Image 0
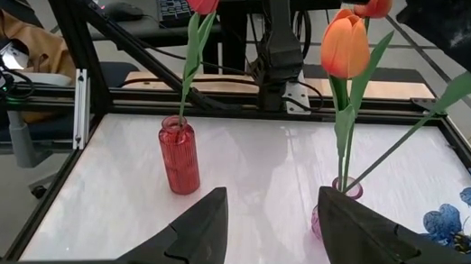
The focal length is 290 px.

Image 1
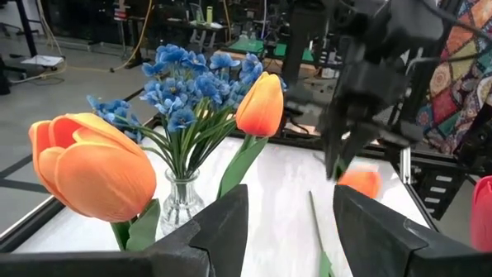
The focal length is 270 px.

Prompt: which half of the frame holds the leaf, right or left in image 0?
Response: Right.

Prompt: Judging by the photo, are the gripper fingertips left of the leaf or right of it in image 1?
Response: Right.

